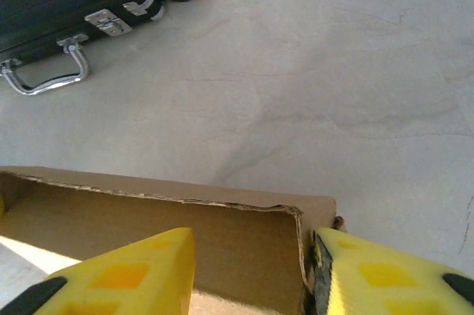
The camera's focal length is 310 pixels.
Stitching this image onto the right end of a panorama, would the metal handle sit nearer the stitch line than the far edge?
yes
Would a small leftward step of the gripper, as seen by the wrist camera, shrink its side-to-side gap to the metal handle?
yes
